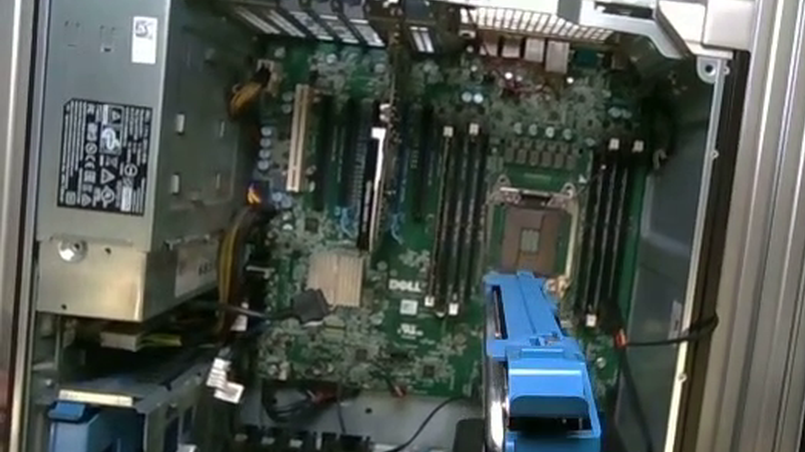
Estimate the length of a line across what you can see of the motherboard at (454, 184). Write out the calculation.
Actual size ≈ 28.8 cm
Endpoints: (454, 56), (454, 394)
Size in the image = 394 - 56 = 338 px
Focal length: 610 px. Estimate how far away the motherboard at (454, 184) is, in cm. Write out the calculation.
Depth = focal length · actual size / size in the image = 610 · 28.8 / 338 = 52.0 cm
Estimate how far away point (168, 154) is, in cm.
36.6
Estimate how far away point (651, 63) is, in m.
0.41
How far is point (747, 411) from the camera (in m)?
0.56
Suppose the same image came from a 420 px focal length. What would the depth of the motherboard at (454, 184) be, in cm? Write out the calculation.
Depth = focal length · actual size / size in the image = 420 · 28.8 / 338 = 35.8 cm
